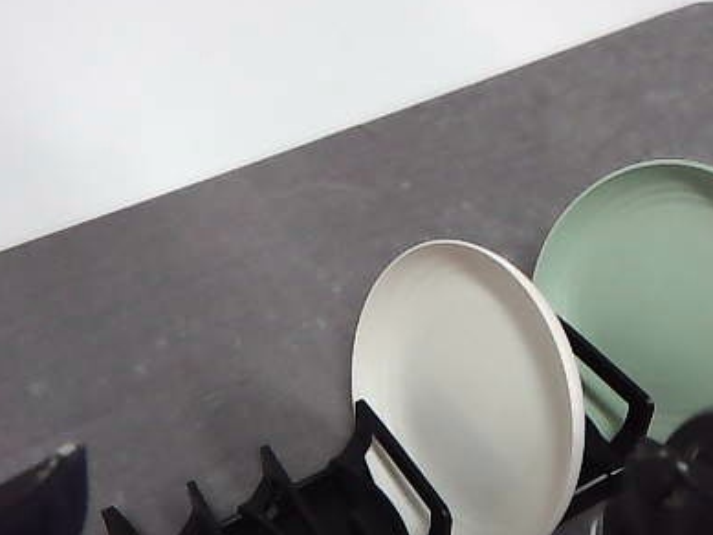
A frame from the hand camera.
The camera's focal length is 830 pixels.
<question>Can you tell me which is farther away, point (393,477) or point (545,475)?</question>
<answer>That would be point (393,477).</answer>
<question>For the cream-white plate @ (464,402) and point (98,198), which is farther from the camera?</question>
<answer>Point (98,198) is the farther one.</answer>
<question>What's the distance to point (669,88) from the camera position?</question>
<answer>96.6 centimetres.</answer>
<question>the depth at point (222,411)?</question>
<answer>Maybe 65.0 centimetres.</answer>
